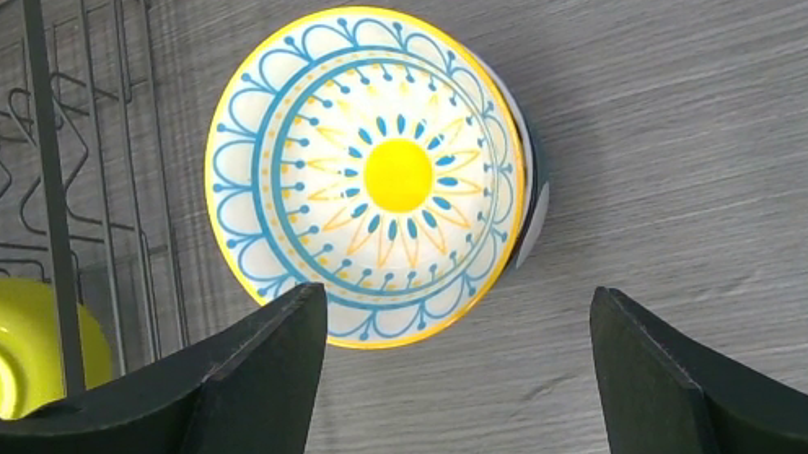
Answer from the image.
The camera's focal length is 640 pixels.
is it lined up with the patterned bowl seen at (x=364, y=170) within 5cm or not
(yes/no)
No.
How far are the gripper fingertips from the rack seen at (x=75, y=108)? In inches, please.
15.8in.
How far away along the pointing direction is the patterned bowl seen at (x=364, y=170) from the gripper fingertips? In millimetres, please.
110mm.
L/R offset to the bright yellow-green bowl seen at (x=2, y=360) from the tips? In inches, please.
Left 9.0in.
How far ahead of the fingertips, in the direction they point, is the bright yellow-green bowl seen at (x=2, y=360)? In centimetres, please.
6.6cm.
